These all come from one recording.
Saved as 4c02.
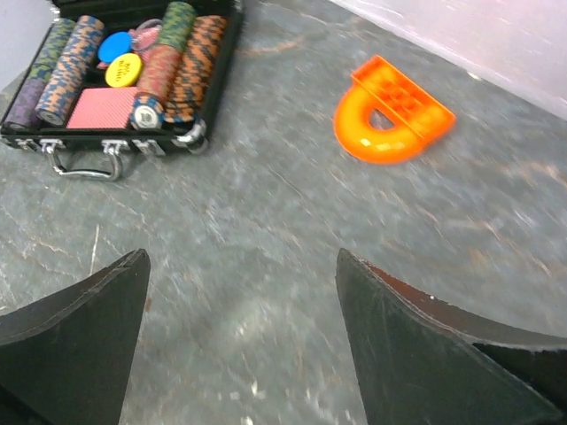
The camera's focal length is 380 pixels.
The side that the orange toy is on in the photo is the right.
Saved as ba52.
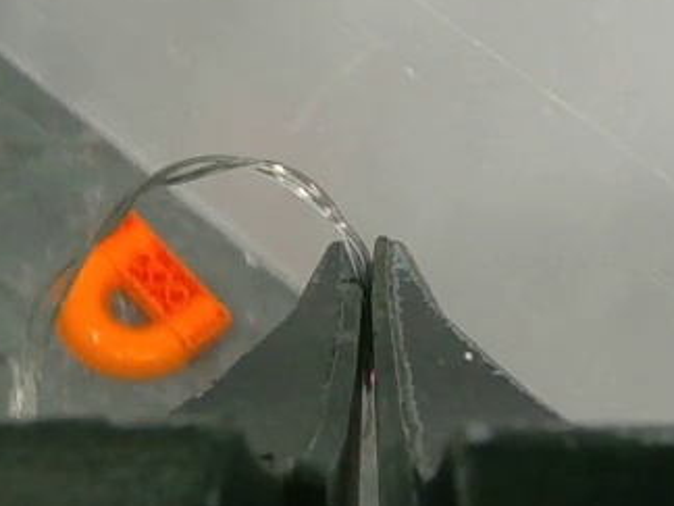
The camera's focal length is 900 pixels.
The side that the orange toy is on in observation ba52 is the left.
